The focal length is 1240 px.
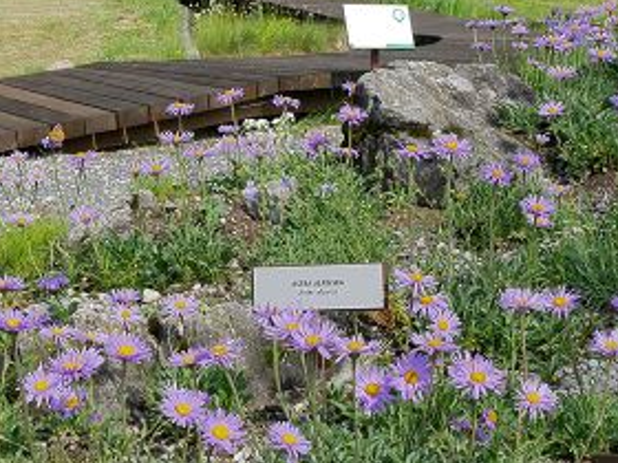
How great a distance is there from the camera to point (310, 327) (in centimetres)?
319

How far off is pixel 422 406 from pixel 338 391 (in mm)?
413

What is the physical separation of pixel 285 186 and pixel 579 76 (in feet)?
7.33

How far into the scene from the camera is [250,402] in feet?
13.1

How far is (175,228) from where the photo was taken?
4.93 m

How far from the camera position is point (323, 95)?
942 centimetres

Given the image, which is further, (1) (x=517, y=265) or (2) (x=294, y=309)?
(1) (x=517, y=265)

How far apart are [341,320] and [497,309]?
54cm

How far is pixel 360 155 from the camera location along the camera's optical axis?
237 inches

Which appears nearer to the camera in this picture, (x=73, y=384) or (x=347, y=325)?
(x=73, y=384)

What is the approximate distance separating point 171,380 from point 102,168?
4.25 meters

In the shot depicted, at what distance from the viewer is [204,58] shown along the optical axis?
448 inches

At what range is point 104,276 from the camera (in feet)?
15.3

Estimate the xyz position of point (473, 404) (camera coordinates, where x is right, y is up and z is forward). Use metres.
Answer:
(0.46, -0.49, 3.46)

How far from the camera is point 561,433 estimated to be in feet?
11.9

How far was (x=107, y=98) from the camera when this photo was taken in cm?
887

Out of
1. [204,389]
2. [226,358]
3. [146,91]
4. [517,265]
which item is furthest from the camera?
[146,91]

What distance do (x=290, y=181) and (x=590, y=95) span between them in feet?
6.68

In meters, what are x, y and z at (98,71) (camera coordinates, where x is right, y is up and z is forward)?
(-1.73, 1.31, 10.27)

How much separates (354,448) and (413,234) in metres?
2.10

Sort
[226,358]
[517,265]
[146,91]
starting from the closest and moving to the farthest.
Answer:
[226,358]
[517,265]
[146,91]

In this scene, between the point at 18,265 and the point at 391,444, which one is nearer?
the point at 391,444

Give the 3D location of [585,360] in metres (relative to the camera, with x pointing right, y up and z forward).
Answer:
(0.93, -0.44, 4.18)
